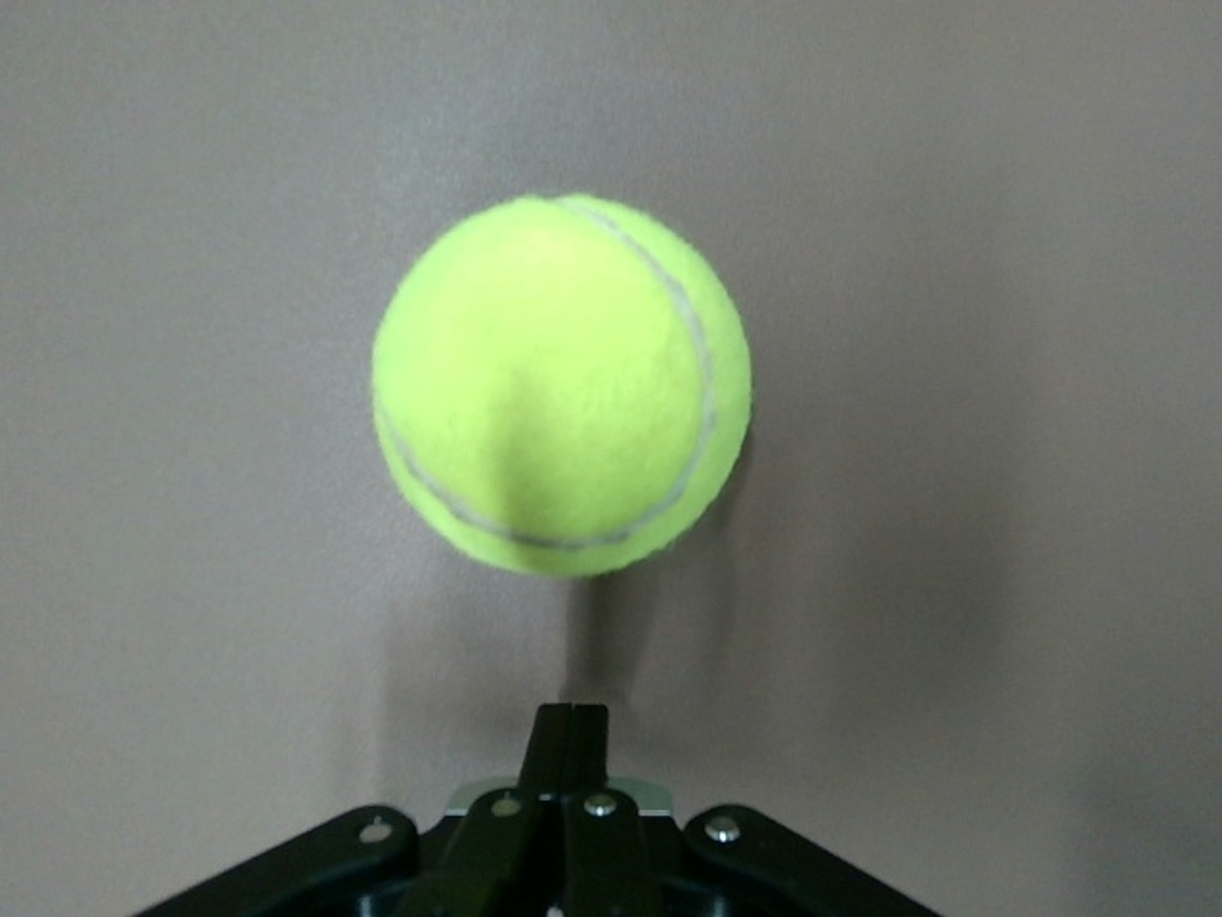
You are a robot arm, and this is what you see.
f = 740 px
### Does the yellow-green tennis ball measure less than 3 cm from side to side? (Y/N)
N.

### What's the depth of the yellow-green tennis ball in this frame? [centimetres] No need to be exact.
About 11 cm.

